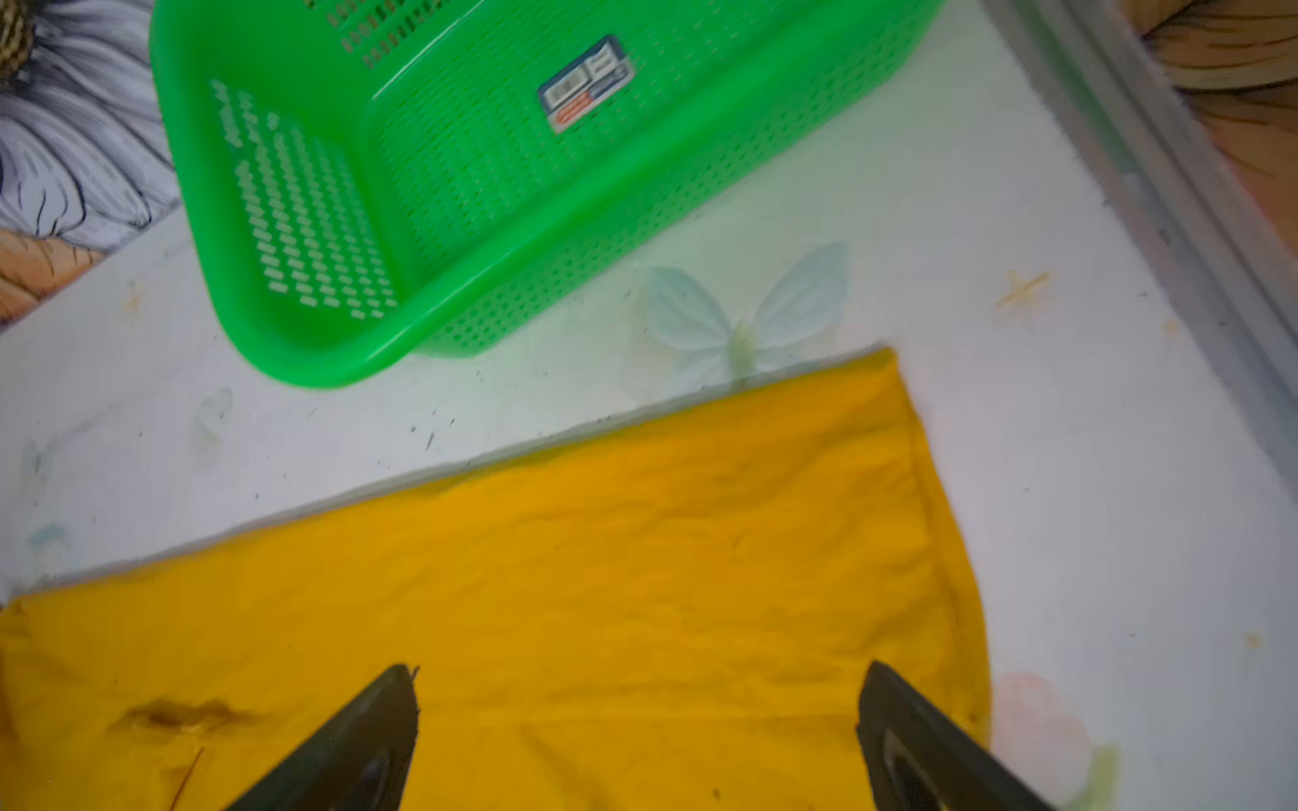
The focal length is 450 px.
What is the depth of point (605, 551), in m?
0.234
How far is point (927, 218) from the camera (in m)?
0.214
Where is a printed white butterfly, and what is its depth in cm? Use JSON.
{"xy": [727, 353], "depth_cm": 23.3}
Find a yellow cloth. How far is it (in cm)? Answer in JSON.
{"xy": [642, 598], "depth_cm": 22.7}
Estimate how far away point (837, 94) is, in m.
0.206
